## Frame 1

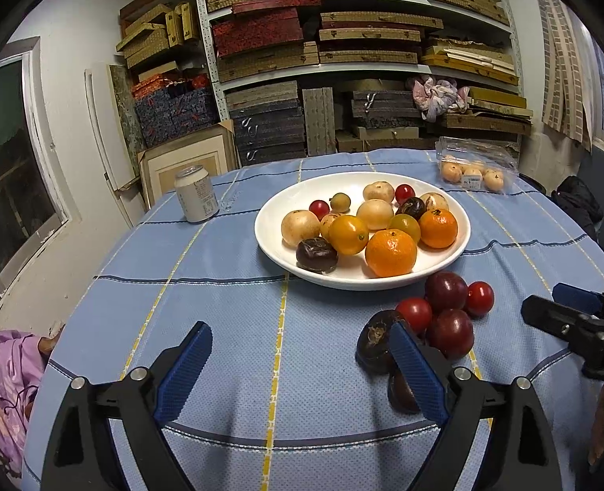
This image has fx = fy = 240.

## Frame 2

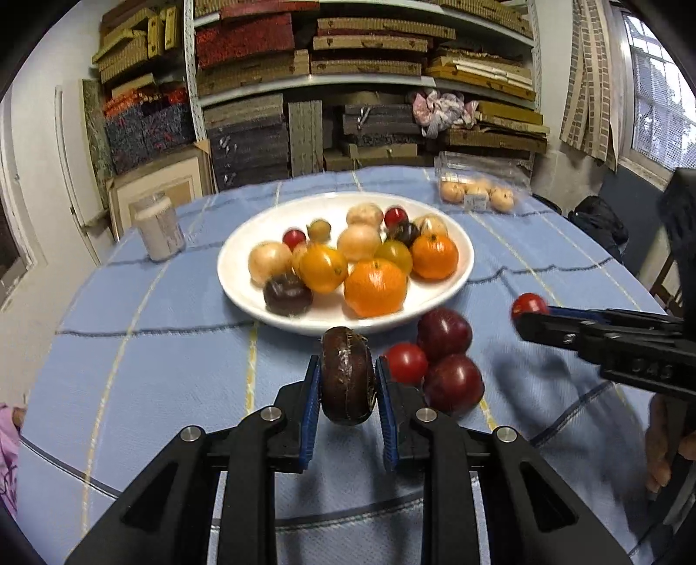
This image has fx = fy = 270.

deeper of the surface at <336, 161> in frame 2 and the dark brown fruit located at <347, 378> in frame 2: the surface at <336, 161> in frame 2
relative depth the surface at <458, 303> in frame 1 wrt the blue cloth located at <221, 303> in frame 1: -7.6 cm
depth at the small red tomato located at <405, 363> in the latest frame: 15.7 cm
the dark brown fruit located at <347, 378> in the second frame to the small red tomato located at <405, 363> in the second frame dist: 6.8 cm
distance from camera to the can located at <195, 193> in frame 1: 36.8 cm
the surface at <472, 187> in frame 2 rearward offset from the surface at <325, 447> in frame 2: 26.3 cm
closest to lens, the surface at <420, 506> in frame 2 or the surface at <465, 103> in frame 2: the surface at <420, 506> in frame 2
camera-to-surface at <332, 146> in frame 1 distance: 128.9 cm
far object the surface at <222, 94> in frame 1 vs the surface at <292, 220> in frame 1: the surface at <222, 94> in frame 1
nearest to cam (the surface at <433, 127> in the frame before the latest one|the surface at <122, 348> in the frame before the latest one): the surface at <122, 348> in the frame before the latest one
